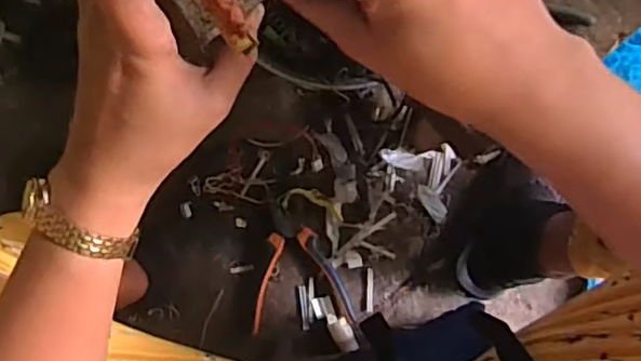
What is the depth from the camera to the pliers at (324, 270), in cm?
81.0
